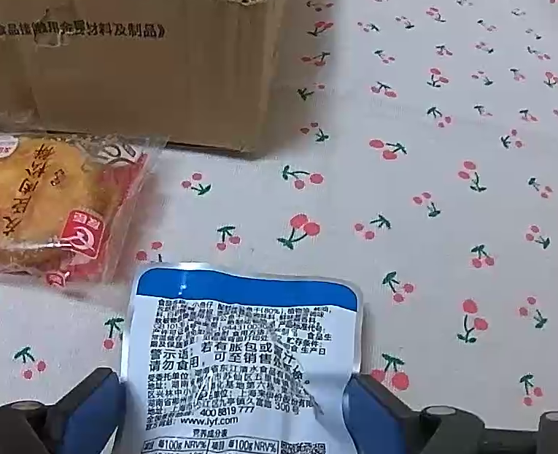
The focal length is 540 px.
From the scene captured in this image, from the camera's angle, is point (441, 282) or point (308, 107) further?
point (308, 107)

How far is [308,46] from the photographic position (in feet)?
0.95

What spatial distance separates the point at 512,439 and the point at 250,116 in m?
0.16

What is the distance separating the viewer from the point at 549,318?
0.20 m

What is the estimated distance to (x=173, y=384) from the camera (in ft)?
0.47

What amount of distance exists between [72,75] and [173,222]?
0.07 meters

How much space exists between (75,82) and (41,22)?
0.03 metres

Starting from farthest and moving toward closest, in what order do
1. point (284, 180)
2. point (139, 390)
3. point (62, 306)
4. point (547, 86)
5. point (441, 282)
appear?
point (547, 86) > point (284, 180) > point (441, 282) > point (62, 306) > point (139, 390)

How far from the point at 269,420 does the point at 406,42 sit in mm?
243

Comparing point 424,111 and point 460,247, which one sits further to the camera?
point 424,111

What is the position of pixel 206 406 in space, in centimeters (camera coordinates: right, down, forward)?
(-1.9, 4.8, 13.9)

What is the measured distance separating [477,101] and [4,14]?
0.23 meters

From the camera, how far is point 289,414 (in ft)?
0.46

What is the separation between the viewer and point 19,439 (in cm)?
7.6

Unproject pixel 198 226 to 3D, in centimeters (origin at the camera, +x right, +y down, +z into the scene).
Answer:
(-3.1, 0.0, 20.8)

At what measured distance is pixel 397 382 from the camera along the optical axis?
0.17 metres

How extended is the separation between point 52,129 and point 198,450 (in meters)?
0.16

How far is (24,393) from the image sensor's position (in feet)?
0.53

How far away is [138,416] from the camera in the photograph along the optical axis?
0.14 meters

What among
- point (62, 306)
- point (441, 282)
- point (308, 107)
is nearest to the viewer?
point (62, 306)

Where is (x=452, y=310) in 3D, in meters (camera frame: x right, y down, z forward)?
(0.065, 0.030, 0.194)

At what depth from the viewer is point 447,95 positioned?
0.27 m

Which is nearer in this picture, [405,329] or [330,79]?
[405,329]
